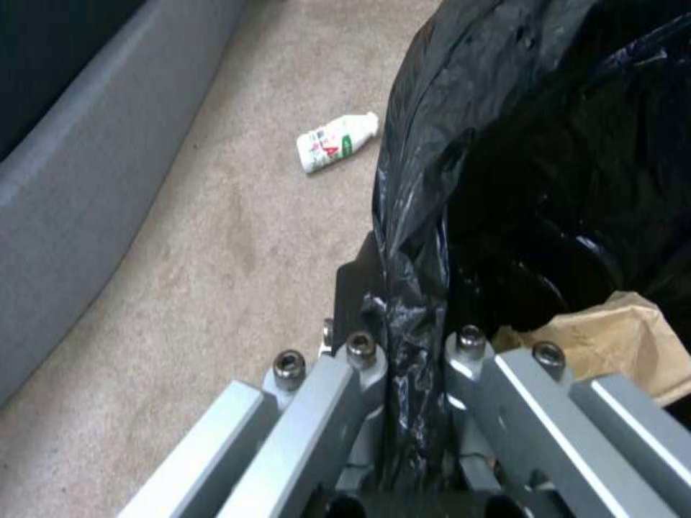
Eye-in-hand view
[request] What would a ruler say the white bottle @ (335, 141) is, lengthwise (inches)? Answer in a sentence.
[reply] The longest side of the white bottle @ (335, 141) is approximately 5.7 inches.
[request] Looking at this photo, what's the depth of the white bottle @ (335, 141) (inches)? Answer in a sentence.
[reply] From the viewpoint of this photo, the white bottle @ (335, 141) is 23.6 inches away.
